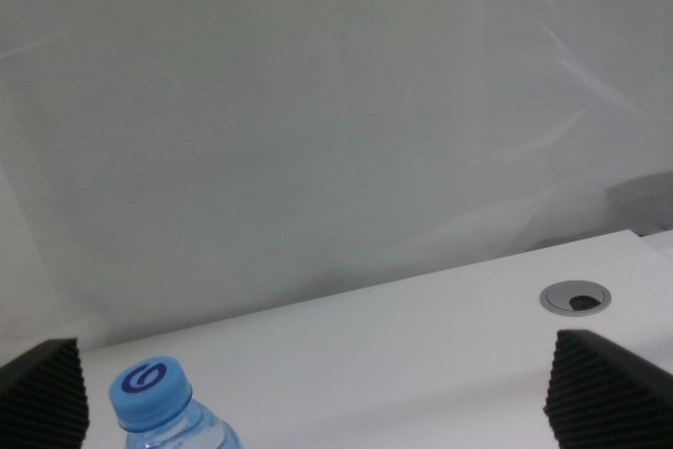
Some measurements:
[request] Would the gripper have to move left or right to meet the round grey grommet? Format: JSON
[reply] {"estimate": "right"}
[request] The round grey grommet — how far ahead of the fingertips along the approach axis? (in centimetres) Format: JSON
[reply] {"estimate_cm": 33.5}
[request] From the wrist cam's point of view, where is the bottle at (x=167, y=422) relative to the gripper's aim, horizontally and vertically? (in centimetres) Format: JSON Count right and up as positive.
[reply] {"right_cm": -5.8, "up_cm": -7.9}
